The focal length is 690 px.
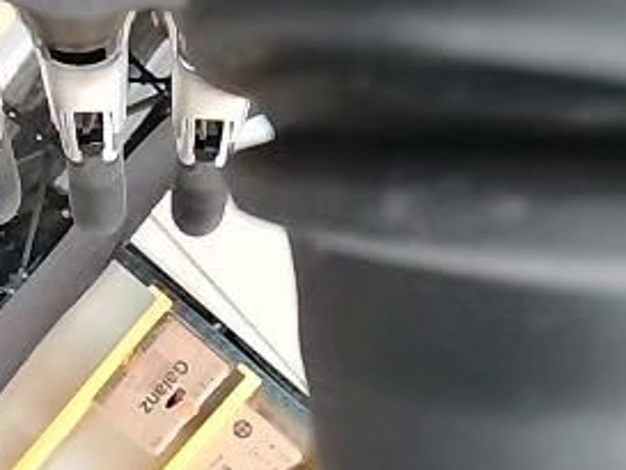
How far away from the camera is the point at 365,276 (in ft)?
0.210

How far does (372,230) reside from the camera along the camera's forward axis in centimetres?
6.0

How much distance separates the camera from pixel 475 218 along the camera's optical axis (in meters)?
0.058

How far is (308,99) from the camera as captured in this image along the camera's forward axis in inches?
2.56

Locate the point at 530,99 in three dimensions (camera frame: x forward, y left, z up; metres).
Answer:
(0.059, -0.016, 0.010)

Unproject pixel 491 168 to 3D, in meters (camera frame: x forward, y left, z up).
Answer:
(0.058, -0.013, 0.005)

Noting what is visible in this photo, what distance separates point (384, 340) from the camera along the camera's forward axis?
6.5 cm

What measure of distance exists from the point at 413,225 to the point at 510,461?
22mm

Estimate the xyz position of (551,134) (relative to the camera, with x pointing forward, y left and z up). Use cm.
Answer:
(5.9, -1.8, 0.7)

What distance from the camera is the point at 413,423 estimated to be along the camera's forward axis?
0.215 feet

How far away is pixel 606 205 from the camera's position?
5.7 centimetres

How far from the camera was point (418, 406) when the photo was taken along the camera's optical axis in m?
0.065

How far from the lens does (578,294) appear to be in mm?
58
